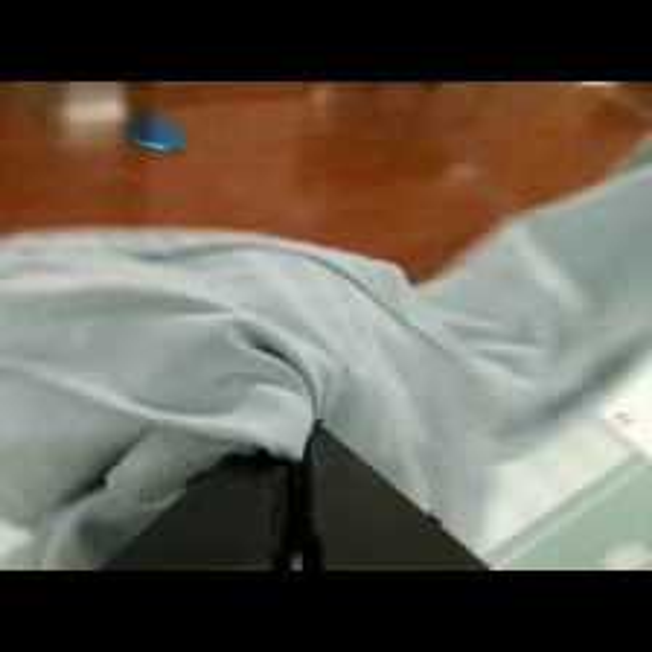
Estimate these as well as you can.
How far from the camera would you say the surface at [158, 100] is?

4.5 feet

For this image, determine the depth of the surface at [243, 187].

4.0 feet

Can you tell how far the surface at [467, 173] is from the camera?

4.8 feet

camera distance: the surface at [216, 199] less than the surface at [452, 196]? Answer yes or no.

yes

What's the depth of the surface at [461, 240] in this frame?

4.1 feet

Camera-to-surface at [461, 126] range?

5.3 feet

